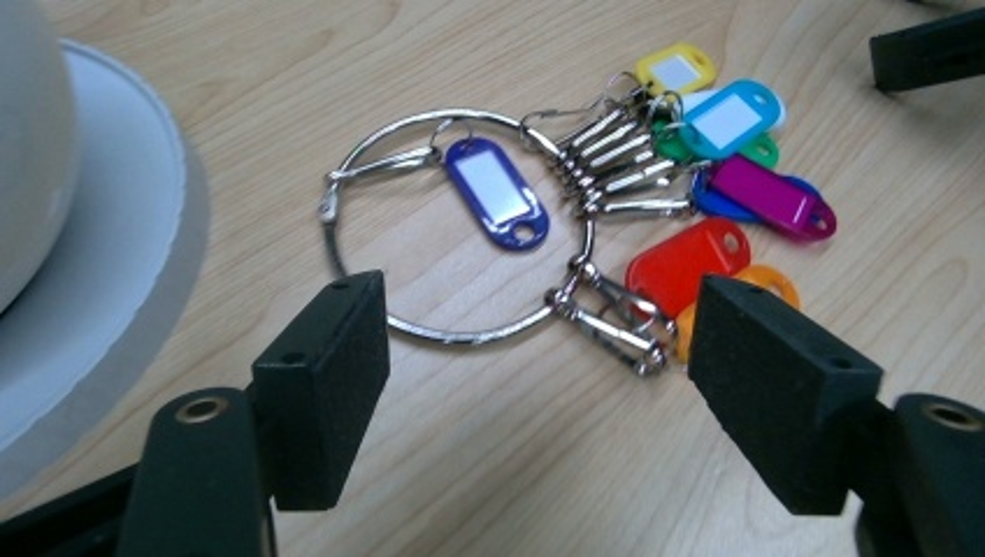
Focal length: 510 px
real length of the magenta tag at (791, 210): 43 mm
